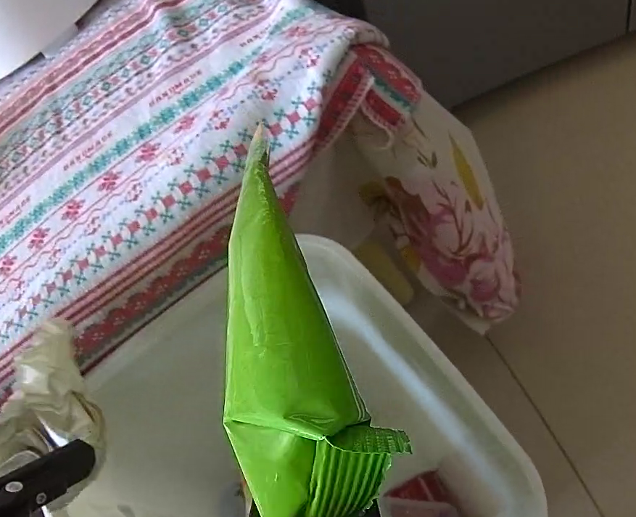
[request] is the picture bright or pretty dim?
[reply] fairly dim, soft indoor light
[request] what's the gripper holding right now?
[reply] it looks like it's holding a shiny green wrapper or packet with a crimped edge.
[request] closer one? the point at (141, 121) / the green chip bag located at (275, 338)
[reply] The green chip bag located at (275, 338)
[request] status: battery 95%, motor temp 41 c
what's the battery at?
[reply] the battery is at 95%.
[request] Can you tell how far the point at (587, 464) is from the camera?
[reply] Roughly 0.406 metres
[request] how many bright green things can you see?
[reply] just one
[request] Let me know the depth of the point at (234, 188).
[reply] Roughly 0.266 metres
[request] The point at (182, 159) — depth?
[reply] Roughly 0.268 metres
